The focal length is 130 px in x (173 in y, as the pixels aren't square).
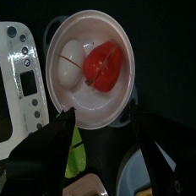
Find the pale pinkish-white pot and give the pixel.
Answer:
(122, 35)

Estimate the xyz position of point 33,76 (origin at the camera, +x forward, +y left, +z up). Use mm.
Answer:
(207, 102, 26)

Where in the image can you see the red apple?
[101, 66]

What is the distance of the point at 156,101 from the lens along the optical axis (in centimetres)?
22.2

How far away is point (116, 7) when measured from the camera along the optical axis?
0.709 ft

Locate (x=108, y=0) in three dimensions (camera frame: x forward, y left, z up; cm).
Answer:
(21.6, -1.7, 12.0)

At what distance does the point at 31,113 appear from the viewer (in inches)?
8.21

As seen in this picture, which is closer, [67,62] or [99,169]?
[67,62]

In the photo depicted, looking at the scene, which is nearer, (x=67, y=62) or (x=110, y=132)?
(x=67, y=62)

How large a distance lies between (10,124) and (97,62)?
6.27 inches

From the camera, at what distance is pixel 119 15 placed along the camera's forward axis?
0.710 ft

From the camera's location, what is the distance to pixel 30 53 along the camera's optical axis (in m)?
0.206

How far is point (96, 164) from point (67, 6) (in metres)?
0.207

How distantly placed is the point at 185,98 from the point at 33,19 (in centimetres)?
27.2

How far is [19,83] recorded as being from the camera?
206 millimetres

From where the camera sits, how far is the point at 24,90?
207mm

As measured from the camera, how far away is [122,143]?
0.757 feet

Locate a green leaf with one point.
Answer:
(74, 161)

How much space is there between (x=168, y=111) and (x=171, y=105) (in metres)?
0.010
